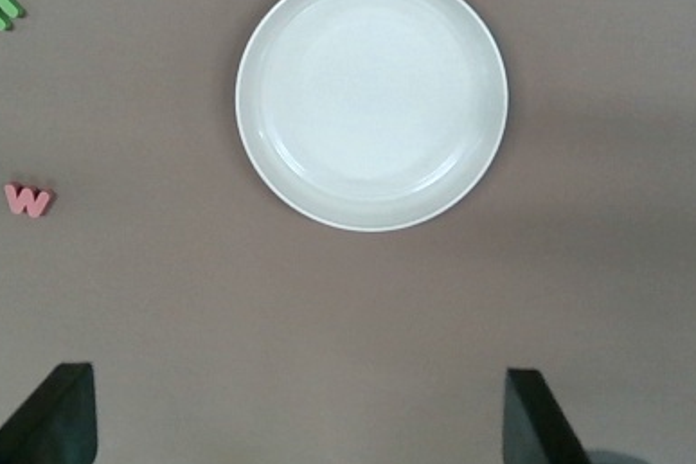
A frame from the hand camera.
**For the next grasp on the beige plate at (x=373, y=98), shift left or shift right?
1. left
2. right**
2

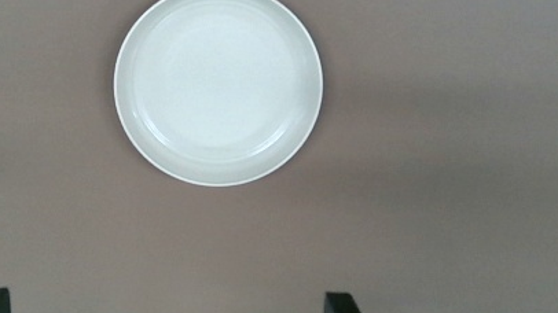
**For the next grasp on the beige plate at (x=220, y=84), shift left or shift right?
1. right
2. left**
1

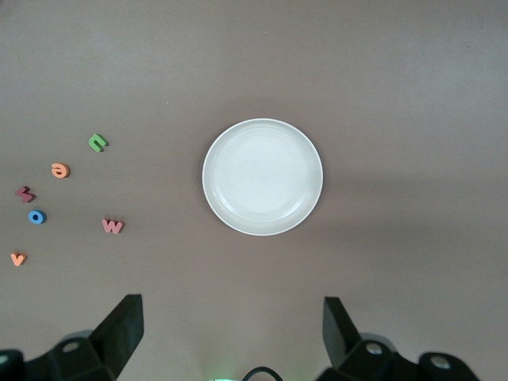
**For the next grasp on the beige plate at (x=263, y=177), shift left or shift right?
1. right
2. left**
1

